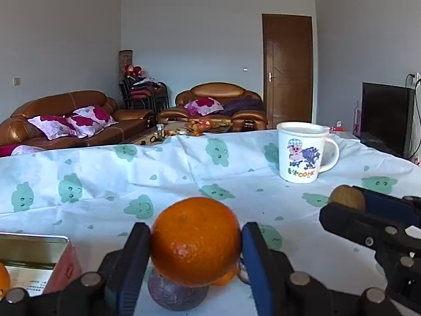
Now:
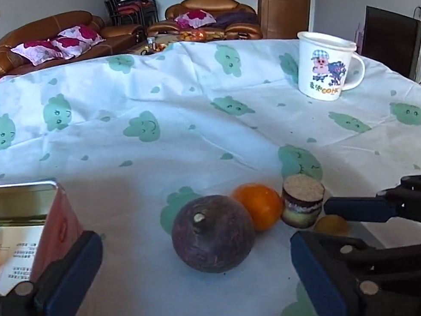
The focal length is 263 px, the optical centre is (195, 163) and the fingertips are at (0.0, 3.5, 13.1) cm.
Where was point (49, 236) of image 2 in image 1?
[57, 275]
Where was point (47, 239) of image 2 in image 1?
[55, 278]
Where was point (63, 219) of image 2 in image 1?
[70, 265]
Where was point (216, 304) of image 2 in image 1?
out of view
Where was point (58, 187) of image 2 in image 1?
[69, 241]
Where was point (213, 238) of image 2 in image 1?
[174, 280]
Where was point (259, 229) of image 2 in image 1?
[217, 283]
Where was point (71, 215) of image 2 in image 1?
[76, 263]
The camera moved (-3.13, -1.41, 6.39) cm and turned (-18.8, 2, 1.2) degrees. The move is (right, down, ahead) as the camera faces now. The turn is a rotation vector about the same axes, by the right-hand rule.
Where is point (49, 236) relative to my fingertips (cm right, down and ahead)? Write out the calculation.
Match in image 1: (57, 275)
Lens distortion: too large to triangulate
Depth by eye ~ 13.1 cm
Right of the camera ~ -8.5 cm
Down from the camera ~ 4.2 cm
From the fingertips = (right, down, depth) - fingertips = (-8.5, 4.2, 13.1) - (0.0, 3.5, 13.1) = (-8.5, 0.7, 0.0) cm
Would closing now pinch that exact spot? no
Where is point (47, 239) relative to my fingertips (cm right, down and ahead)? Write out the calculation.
Match in image 1: (55, 278)
Lens distortion: too large to triangulate
Depth by eye ~ 12.8 cm
Right of the camera ~ -8.4 cm
Down from the camera ~ 4.4 cm
From the fingertips = (right, down, depth) - fingertips = (-8.4, 4.4, 12.8) - (0.0, 3.5, 13.1) = (-8.4, 0.9, -0.3) cm
Would closing now pinch that exact spot? no
